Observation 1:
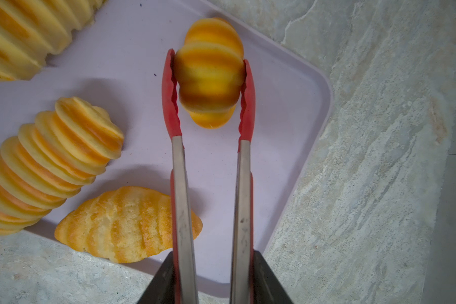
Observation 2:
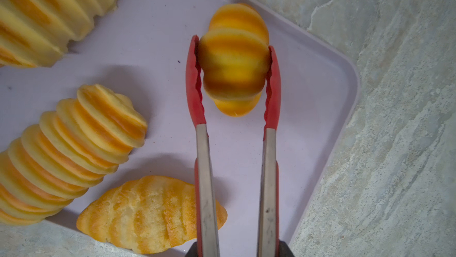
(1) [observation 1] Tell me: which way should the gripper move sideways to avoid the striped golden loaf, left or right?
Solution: Right
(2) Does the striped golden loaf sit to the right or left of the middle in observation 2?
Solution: Left
